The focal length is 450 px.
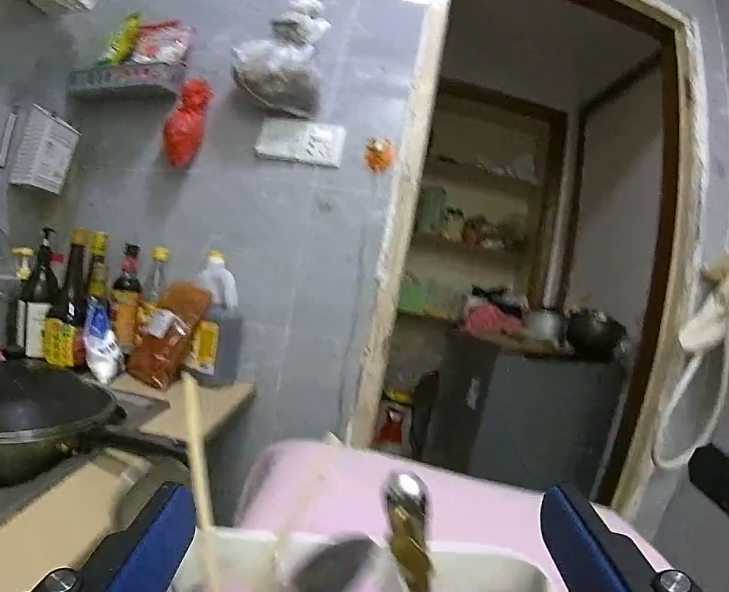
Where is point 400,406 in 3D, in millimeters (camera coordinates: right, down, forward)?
(162, 490, 1956)

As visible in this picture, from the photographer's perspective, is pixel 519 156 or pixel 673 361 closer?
pixel 673 361

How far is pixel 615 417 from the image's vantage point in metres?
1.28

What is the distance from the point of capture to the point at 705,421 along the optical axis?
82.8 cm

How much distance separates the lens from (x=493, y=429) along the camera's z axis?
126.0cm

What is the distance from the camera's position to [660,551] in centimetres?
83.5

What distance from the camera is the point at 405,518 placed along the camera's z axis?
189 mm

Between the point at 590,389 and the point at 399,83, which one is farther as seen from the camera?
the point at 590,389

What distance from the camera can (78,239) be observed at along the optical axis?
68.7 cm

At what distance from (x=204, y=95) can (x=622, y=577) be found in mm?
987

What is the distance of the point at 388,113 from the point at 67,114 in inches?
28.09

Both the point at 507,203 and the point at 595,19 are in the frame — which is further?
the point at 507,203

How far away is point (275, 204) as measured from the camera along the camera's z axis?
884 millimetres

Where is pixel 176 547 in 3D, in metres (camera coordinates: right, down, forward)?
(-0.047, 0.060, 0.091)

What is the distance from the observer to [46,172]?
70.5 centimetres

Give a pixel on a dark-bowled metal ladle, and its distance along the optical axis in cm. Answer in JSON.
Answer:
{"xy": [325, 579], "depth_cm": 17.8}

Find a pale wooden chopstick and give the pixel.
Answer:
(200, 477)

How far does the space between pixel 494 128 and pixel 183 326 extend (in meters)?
2.00

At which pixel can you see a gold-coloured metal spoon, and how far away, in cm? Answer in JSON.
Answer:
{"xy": [413, 557], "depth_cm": 18.1}

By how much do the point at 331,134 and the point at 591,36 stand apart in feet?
4.43
